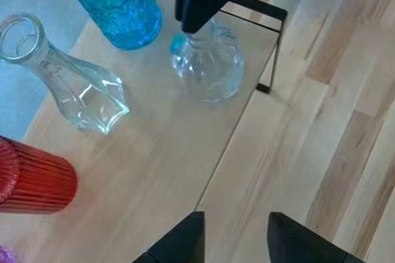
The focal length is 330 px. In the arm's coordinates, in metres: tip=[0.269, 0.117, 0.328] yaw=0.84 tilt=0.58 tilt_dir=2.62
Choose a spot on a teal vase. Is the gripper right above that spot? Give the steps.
Teal vase: at (123, 12)
Going straight down, the gripper lands at: (253, 237)
Gap right in the picture ≈ -0.105 m
Gap up in the picture ≈ 0.193 m
Picture right, in the arm's axes = (cos(yaw), sin(yaw)) = (cos(0.84), sin(0.84)) = (0.667, 0.745)
Picture up, in the arm's axes = (-sin(yaw), cos(yaw)) = (-0.745, 0.667)
Move = gap right × picture right + gap up × picture up = -0.105 × (0.667, 0.745) + 0.193 × (-0.745, 0.667) = (-0.214, 0.051) m
Goal = tip + move = (0.269, 0.117) + (-0.214, 0.051) = (0.055, 0.168) m
Distance to move = √((-0.214)² + 0.051²) = 0.220 m
Lined up (within 0.02 m)? 0.220 ≥ 0.02, so no
